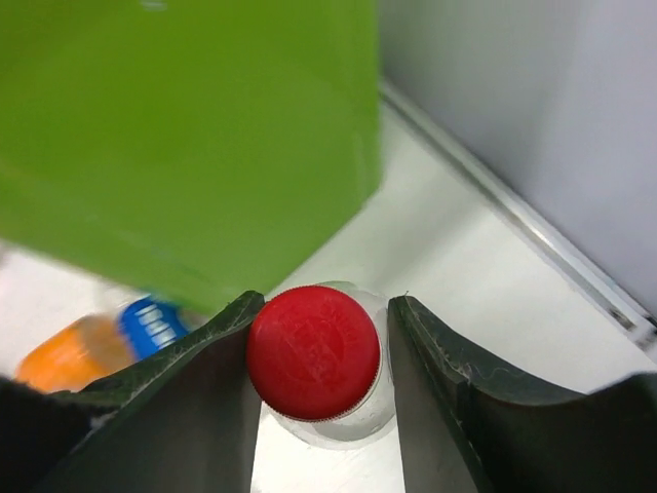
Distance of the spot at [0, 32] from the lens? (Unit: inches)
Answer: 5.4 inches
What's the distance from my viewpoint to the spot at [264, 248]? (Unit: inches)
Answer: 14.2 inches
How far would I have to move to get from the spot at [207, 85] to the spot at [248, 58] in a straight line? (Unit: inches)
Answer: 1.0 inches
